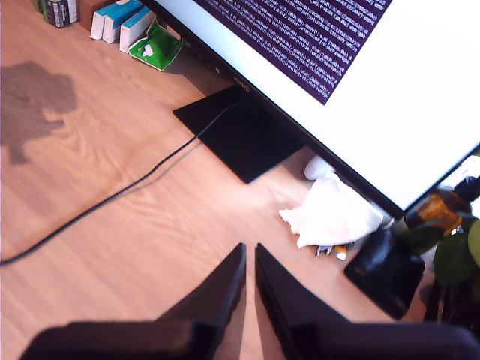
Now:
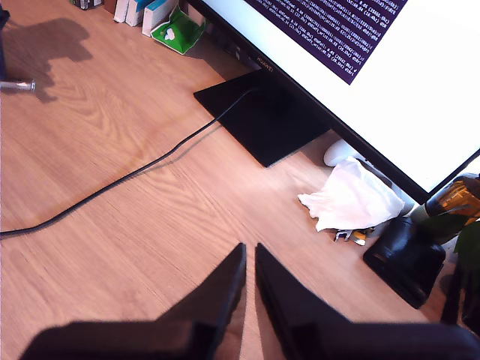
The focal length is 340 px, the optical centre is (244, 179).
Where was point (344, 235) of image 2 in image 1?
[325, 251]
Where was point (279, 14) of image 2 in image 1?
[253, 35]
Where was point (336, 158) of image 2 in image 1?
[316, 172]
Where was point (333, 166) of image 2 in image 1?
[313, 180]
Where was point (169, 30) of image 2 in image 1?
[147, 46]
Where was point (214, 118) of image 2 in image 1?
[195, 136]
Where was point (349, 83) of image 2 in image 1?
[323, 104]
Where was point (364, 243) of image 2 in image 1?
[344, 258]
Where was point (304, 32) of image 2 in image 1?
[279, 54]
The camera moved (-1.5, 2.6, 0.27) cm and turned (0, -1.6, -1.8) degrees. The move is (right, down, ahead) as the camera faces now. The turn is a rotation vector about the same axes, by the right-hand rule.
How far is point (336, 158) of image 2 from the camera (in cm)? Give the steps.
In image 1: (316, 172)
Lens distortion: small
Without the rotation = (316, 172) rotated by (0, 1.6, 1.8) degrees = (326, 174)
Parallax in y = 174 - 158 = 16 px
Pixels from centre = 174 - 179 = -5 px
Depth = (focal length * move down - pixels from centre * move ahead) / parallax = (340 * 2.6 - (-5) * 0.27) / 16 = (884 - (-1.35)) / 16 = 885.35 / 16 = 55.3 cm
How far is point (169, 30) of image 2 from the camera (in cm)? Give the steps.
In image 1: (147, 46)
Lens distortion: small
Without the rotation = (147, 46) rotated by (0, 1.6, 1.8) degrees = (161, 44)
Parallax in y = 44 - 30 = 14 px
Pixels from centre = 44 - 179 = -135 px
Depth = (focal length * move down - pixels from centre * move ahead) / parallax = (340 * 2.6 - (-135) * 0.27) / 14 = (884 - (-36.45)) / 14 = 920.45 / 14 = 65.7 cm
